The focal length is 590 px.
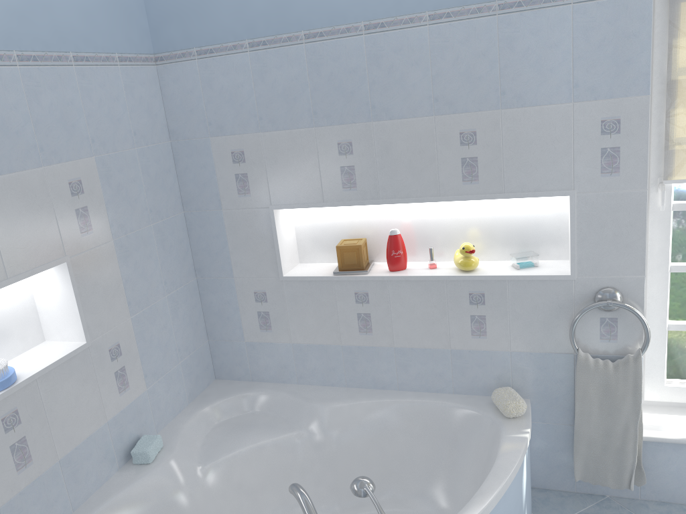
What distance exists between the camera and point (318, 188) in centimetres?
257

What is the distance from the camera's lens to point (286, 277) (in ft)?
9.00

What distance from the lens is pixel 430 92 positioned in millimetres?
2302

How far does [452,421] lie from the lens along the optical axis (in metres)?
2.57

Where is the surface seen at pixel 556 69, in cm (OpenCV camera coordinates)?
(77, -68, 214)

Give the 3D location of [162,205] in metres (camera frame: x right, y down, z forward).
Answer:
(-0.81, -0.23, 2.67)

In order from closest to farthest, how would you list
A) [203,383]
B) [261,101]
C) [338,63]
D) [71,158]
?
[71,158]
[338,63]
[261,101]
[203,383]

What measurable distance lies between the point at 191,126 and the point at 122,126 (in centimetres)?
33

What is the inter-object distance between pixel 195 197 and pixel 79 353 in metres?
0.91

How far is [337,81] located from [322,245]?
80 cm

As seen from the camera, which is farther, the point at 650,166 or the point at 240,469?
the point at 240,469

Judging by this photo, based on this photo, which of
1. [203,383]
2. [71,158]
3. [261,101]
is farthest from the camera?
[203,383]

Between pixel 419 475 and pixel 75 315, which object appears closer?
pixel 75 315

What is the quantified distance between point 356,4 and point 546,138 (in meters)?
0.89

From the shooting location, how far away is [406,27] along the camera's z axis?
226cm

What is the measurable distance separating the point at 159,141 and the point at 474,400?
1.80 meters

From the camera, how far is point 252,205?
2697 mm

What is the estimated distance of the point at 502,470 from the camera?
2.11m

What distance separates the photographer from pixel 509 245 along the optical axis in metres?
2.57

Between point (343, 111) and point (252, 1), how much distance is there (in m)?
0.58

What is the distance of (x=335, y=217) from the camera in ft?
9.16

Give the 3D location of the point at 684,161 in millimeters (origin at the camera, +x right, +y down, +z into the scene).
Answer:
(1290, -361, 2246)

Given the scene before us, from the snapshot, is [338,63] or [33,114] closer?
[33,114]
